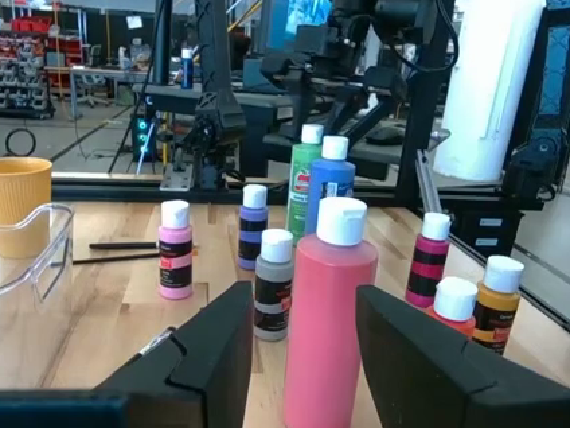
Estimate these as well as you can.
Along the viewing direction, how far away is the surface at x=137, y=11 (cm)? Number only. 406.6
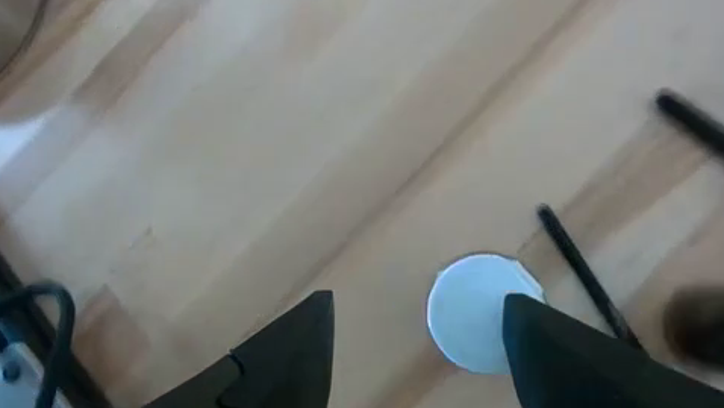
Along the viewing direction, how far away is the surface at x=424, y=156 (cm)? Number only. 22.1
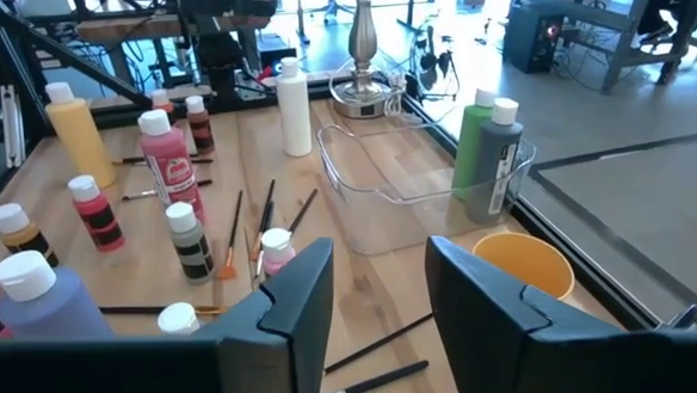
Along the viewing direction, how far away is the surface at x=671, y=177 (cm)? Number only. 206.9
